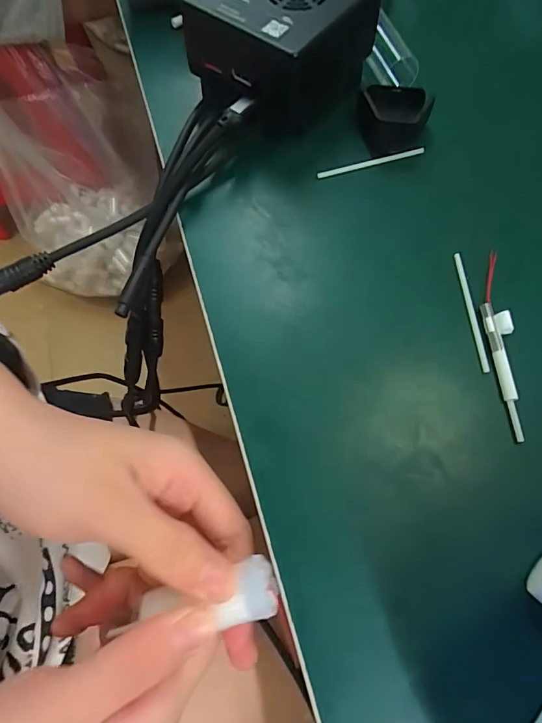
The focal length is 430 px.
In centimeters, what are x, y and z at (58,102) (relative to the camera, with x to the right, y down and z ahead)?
(-37.4, -45.5, 74.9)

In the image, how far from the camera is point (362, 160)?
226 millimetres

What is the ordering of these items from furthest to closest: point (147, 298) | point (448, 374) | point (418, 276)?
point (448, 374) > point (418, 276) > point (147, 298)

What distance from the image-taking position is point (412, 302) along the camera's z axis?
1.068 ft

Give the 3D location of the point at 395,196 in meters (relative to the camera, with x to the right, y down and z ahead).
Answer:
(0.075, -0.099, 0.256)

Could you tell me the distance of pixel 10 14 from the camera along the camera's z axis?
645mm

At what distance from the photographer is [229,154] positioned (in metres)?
0.221

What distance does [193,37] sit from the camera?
0.223 meters

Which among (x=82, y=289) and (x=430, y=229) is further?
(x=82, y=289)

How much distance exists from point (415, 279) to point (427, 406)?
12.1 centimetres

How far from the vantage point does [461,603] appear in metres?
0.162

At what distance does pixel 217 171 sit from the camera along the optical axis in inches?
8.82

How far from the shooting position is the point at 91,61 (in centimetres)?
76.7

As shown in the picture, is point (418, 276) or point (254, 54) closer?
point (254, 54)

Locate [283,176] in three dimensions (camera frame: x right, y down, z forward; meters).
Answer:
(0.006, -0.099, 0.230)

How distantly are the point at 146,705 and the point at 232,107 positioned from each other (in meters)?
0.251

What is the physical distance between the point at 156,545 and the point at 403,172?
22.6cm

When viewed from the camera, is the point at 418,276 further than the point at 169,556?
Yes

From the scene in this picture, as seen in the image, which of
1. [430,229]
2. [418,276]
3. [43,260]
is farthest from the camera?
[418,276]

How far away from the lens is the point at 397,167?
238 mm

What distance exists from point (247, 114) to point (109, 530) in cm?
20.0

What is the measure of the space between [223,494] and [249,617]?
0.152 ft
